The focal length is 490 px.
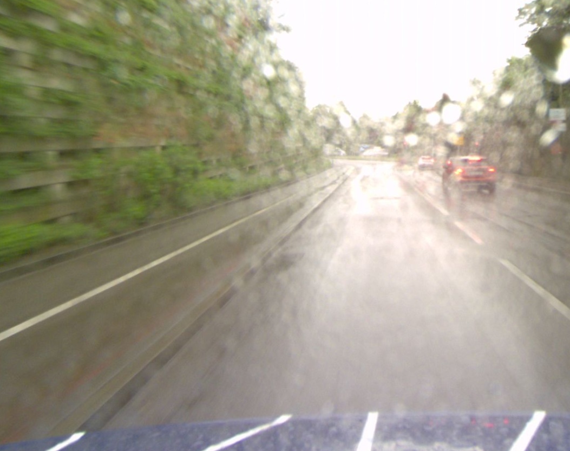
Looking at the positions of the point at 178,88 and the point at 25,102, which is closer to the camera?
the point at 25,102

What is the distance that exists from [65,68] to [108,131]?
150cm

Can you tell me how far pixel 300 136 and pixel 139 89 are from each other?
2843 centimetres

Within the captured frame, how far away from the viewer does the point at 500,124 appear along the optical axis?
44575 millimetres

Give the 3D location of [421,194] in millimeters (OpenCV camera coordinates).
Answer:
(6122, -1341, 20954)

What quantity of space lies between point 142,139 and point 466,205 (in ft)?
32.7

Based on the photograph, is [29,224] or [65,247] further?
[29,224]

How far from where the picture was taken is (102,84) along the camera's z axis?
466 inches

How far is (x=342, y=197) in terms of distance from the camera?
20702 millimetres

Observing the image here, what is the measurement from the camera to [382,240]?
9.97 meters

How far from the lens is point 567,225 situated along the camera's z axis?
10.3 meters

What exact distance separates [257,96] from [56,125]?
68.8 ft

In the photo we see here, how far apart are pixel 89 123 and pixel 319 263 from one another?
629 centimetres

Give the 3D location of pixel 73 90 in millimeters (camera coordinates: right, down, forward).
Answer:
(-4168, -2804, 10790)

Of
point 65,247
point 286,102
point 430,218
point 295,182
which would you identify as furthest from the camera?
point 286,102

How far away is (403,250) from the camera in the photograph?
879 centimetres

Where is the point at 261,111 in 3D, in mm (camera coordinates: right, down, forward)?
(-1114, -6456, 28052)

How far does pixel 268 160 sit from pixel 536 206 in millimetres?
16083

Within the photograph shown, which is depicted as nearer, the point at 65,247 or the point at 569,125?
the point at 65,247

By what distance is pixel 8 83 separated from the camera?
29.7 ft

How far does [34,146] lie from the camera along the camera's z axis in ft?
30.8

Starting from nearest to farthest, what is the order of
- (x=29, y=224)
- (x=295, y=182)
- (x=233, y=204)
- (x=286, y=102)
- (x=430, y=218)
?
(x=29, y=224) < (x=430, y=218) < (x=233, y=204) < (x=295, y=182) < (x=286, y=102)

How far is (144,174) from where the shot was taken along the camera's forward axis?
1113 centimetres
